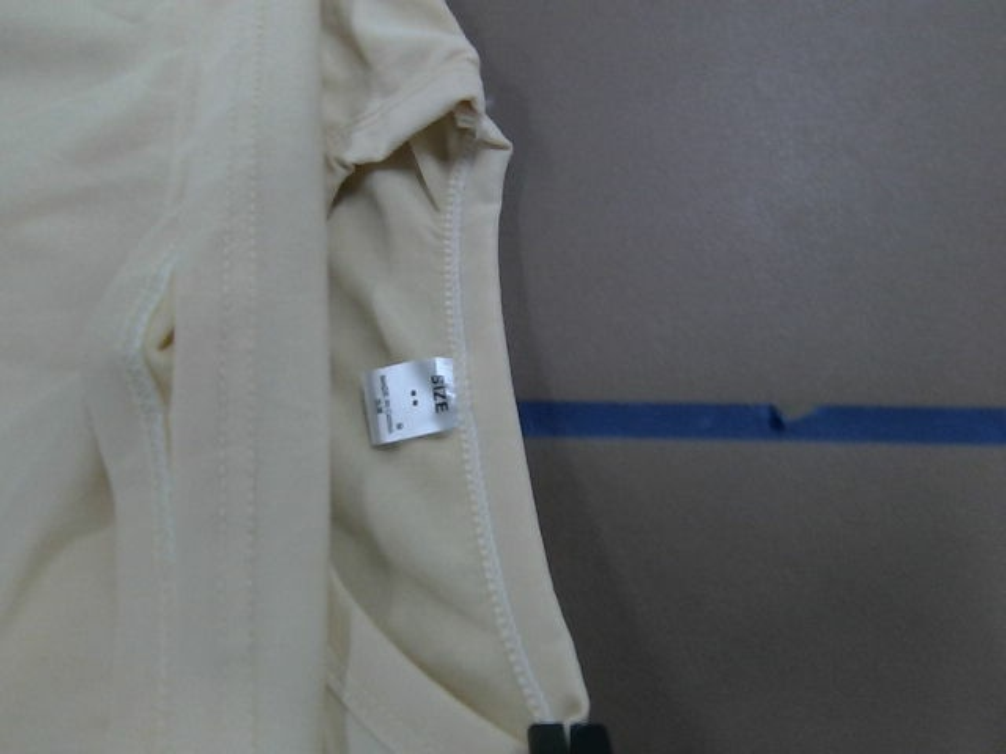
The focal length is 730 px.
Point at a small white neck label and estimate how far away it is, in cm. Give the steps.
Pixel: (411, 401)
Opposite edges: (365, 408), (454, 392)
Size in pixels = √((454 − 365)² + (408 − 392)²) = 90 px
Real size ≈ 2.4 cm
Depth = focal length × real size / size in pixels = 730 × 2.4 / 90 = 19.5 cm
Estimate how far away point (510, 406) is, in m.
0.190
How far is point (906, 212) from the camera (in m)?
0.200
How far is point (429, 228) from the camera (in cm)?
20.3
